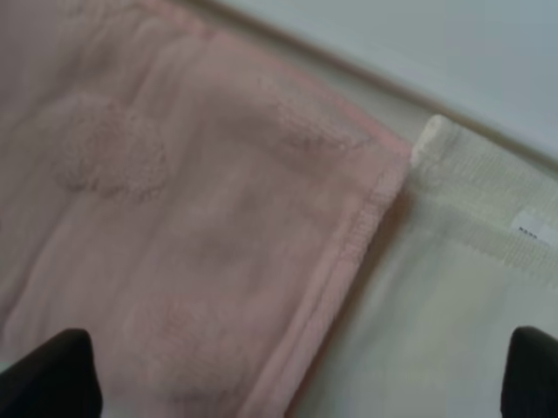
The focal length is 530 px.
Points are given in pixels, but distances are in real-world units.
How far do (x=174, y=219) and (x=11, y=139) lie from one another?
55mm

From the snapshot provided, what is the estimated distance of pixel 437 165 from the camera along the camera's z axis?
17.4cm

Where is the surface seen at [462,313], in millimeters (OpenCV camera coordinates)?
(59, 34, 174)

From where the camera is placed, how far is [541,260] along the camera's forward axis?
0.578 feet

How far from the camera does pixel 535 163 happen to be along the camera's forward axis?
0.585 feet

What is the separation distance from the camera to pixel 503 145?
0.584 ft

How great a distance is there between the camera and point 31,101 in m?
0.164

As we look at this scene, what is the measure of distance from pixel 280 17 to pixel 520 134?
89 millimetres

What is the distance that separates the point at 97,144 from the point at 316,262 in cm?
7.5

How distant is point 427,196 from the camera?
6.88 inches

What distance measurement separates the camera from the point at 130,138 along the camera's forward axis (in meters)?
0.163

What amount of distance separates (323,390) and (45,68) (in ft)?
0.436

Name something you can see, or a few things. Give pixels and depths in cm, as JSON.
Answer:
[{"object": "cream towel", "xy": [463, 296], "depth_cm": 17.4}, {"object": "pink towel", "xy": [174, 219], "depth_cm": 16.2}]

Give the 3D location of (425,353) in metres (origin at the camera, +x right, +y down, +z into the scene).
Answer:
(0.047, 0.046, 0.173)

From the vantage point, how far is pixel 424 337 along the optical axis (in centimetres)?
17.3
